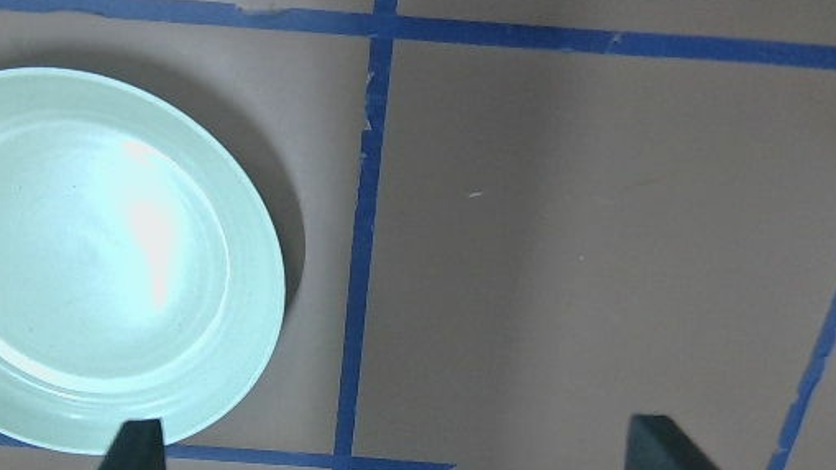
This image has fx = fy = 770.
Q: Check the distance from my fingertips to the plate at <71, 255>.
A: 25.6cm
